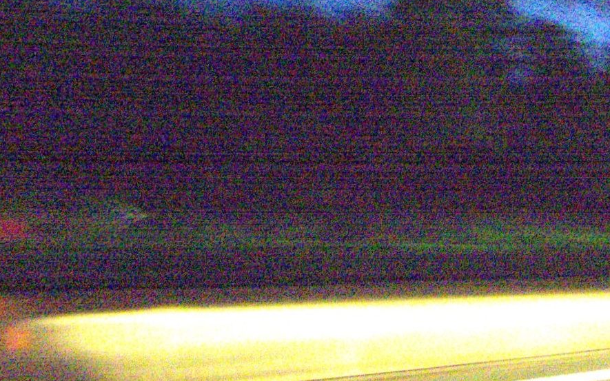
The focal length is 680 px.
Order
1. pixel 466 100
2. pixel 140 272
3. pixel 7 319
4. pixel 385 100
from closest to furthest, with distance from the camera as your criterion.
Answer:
pixel 7 319 → pixel 140 272 → pixel 466 100 → pixel 385 100

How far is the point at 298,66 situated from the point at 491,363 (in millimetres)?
25469

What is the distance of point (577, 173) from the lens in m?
36.1

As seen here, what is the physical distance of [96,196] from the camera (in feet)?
93.2

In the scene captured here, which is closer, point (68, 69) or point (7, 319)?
point (7, 319)

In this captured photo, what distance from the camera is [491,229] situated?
33.1 metres

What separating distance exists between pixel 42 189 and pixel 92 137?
2.60 m

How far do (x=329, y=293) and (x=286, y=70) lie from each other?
87.4ft

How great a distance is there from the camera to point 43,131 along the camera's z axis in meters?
28.2

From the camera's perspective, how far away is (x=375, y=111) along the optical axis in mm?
32847

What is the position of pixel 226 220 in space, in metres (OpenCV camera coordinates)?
(-3.13, 1.19, 29.17)

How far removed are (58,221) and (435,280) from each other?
2197cm

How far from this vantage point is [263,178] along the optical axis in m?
31.3

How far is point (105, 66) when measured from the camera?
30.5 metres

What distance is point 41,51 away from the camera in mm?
28594

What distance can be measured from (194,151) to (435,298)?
22.8m

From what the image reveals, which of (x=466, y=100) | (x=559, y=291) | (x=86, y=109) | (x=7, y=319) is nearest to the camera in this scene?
(x=7, y=319)

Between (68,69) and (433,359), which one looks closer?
(433,359)

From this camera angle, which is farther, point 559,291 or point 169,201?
point 169,201

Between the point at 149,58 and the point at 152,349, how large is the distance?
25.4 metres

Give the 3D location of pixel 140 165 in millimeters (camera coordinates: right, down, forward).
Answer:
(-6490, -968, 29449)

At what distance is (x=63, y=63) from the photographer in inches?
1135

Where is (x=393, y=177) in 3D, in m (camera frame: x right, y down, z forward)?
(4.59, -0.66, 34.77)
